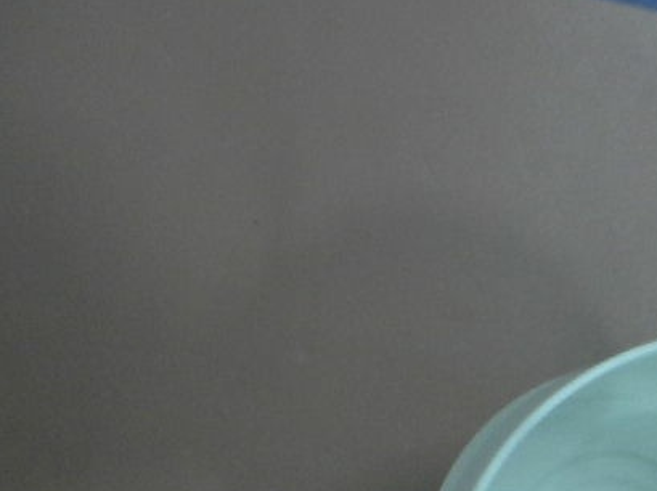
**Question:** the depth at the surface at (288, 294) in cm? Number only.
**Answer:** 24

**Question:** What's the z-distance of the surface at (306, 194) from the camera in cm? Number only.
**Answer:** 24

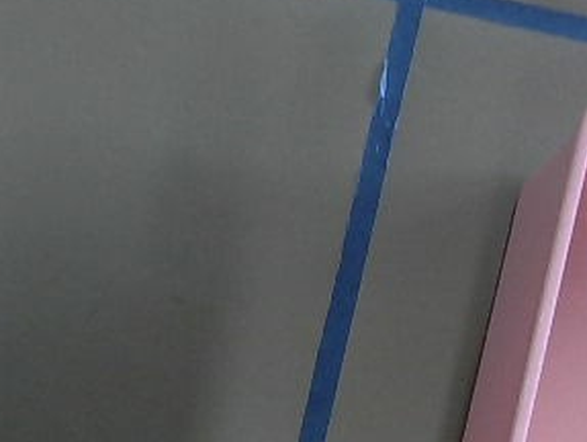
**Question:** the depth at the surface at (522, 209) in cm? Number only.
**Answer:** 35

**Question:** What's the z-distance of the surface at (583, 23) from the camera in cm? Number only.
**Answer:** 37

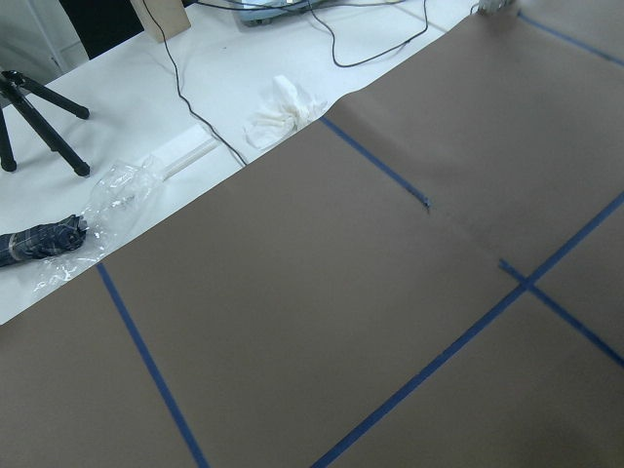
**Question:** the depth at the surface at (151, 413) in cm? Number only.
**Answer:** 51

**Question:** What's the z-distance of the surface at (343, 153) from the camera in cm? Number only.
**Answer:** 68

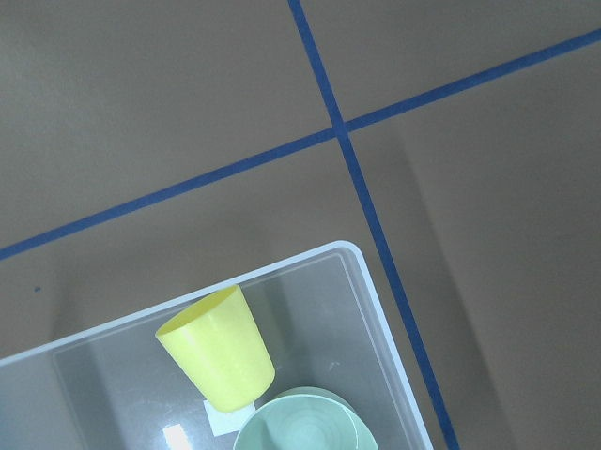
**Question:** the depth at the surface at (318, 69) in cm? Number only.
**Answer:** 38

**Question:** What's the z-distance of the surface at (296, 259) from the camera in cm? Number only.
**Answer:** 29

